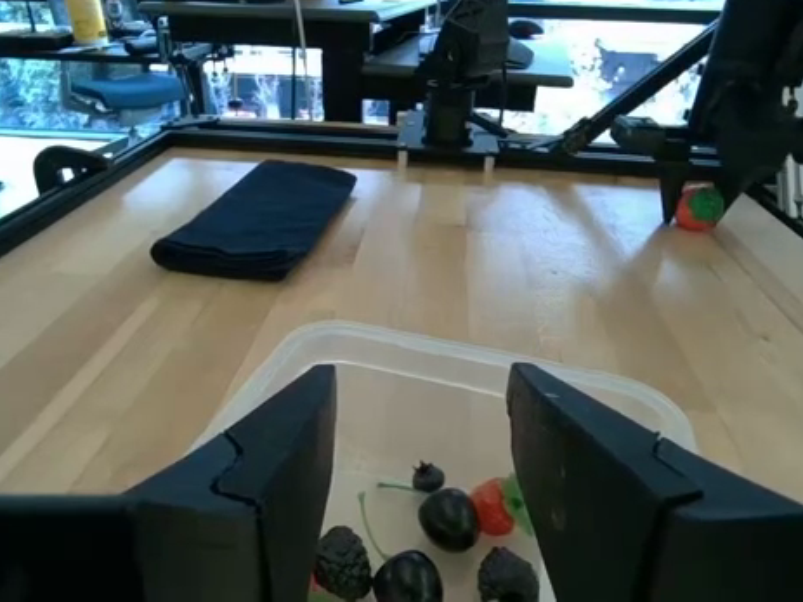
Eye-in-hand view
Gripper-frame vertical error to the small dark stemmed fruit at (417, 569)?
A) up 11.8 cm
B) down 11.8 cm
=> B)
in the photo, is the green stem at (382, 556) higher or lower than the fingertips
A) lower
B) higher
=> A)
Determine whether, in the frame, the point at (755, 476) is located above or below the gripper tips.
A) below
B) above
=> A)
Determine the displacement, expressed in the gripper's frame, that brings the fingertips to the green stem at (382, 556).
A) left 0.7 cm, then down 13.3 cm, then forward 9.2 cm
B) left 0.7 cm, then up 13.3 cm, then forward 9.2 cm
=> A)
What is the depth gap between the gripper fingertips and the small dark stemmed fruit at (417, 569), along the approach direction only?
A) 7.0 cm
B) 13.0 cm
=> A)
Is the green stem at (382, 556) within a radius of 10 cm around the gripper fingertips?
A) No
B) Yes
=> A)
